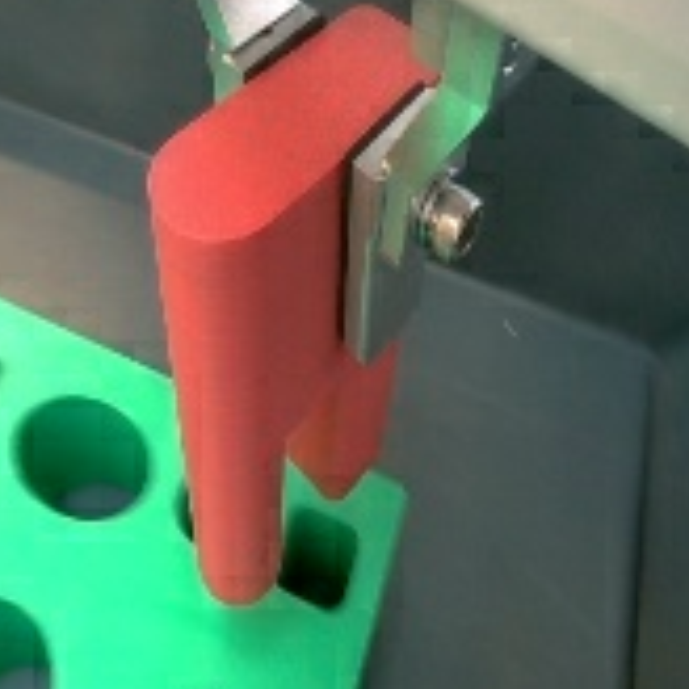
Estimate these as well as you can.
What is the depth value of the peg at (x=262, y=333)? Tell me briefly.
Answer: The z-distance from the camera to the peg at (x=262, y=333) is 11.7 cm.
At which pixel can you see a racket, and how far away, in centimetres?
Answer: I'd need a view that shows the racket, and this one doesn't.
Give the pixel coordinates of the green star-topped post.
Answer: No green star-topped post in view, so I can't say.
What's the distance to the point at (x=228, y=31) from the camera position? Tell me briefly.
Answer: The range from the camera to the point at (x=228, y=31) is 12.7 cm.
